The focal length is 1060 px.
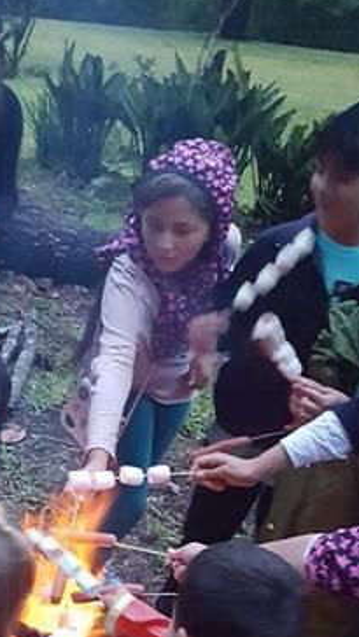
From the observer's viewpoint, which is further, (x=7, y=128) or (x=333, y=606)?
(x=7, y=128)

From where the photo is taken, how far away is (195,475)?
2.56m

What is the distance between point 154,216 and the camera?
10.1 ft

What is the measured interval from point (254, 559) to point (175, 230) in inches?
59.9

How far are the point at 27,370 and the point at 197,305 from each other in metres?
2.18

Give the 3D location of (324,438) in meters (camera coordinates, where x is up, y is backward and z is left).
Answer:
(-0.29, -2.59, -0.35)

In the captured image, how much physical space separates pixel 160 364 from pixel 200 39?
1028 centimetres

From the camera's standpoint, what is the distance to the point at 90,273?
701 centimetres

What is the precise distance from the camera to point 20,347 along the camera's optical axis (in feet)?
17.9

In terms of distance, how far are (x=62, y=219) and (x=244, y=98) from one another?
1.93 metres

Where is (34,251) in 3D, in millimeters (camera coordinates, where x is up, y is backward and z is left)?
(427, -6932, 938)

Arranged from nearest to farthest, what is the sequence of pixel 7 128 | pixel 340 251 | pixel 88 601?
pixel 88 601, pixel 340 251, pixel 7 128

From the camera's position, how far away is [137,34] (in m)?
12.7

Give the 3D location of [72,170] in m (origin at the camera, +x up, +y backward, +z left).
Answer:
(1.15, -8.64, 0.85)

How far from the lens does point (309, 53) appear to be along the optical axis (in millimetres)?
13856

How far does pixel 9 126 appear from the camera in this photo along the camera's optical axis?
3.67 m

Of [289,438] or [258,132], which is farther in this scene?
[258,132]

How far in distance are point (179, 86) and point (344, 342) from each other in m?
5.60

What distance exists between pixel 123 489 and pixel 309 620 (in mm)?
869

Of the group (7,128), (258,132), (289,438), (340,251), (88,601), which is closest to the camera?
(88,601)

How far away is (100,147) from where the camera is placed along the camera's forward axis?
8660 millimetres

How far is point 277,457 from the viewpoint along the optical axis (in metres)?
2.62
